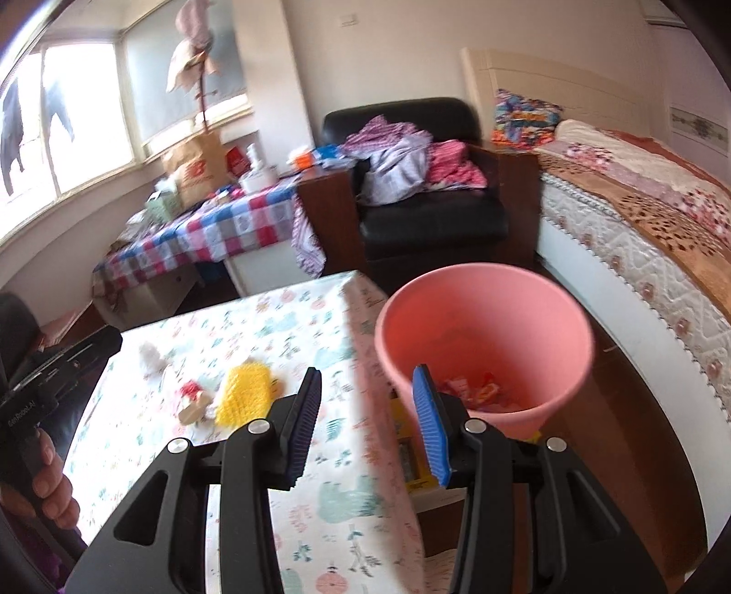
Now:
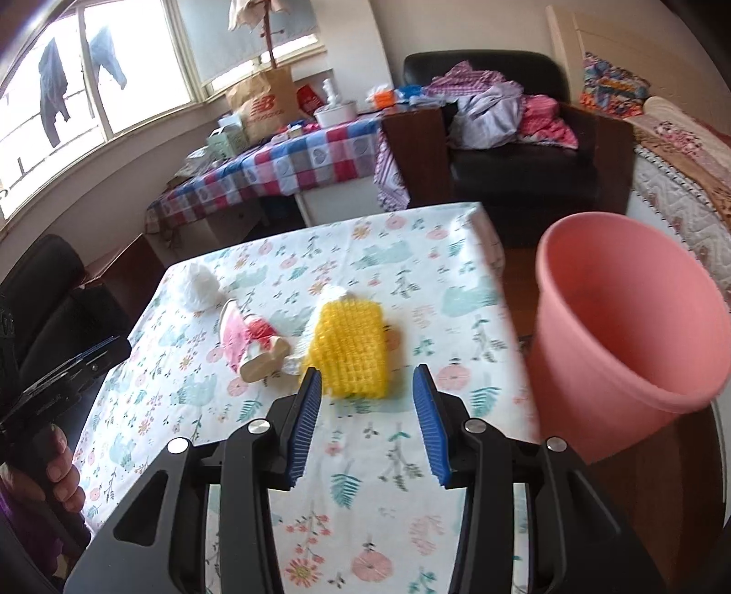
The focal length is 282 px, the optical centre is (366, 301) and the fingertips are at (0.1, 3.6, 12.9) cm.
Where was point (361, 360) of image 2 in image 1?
[253, 405]
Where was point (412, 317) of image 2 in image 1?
[292, 372]
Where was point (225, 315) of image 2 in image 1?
[166, 377]
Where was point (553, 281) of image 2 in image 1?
[386, 348]
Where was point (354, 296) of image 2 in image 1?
[252, 360]
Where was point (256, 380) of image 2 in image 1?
[191, 424]
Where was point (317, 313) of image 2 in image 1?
[226, 374]
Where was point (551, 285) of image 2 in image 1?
[384, 352]
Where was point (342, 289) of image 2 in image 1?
[246, 354]
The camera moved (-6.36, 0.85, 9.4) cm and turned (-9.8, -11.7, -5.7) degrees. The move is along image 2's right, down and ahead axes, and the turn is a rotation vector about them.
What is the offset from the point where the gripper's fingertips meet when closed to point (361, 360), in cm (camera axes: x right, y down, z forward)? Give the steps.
Same point in image 1: (253, 405)
Lens distortion: too large to triangulate
Depth by eye ≈ 19.6 cm
Right of the camera = (x − centre x) × depth / focal length = (361 − 366) × 19.6 / 282 = -0.3 cm
Down from the camera = (y − centre y) × depth / focal length = (360 − 301) × 19.6 / 282 = 4.1 cm
Offset = (right, down, depth) − fingertips = (-0.3, 4.1, 19.6) − (0.1, 3.6, 12.9) = (-0.4, 0.5, 6.7) cm
Would closing now pinch that exact spot? no
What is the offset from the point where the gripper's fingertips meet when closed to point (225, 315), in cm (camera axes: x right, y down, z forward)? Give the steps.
Same point in image 1: (166, 377)
Lens distortion: too large to triangulate
Depth by eye ≈ 25.1 cm
Right of the camera ≈ -13.8 cm
Down from the camera ≈ 1.4 cm
Offset = (right, down, depth) − fingertips = (-13.8, 1.4, 25.1) − (0.1, 3.6, 12.9) = (-13.9, -2.2, 12.2) cm
Would closing now pinch that exact spot? no
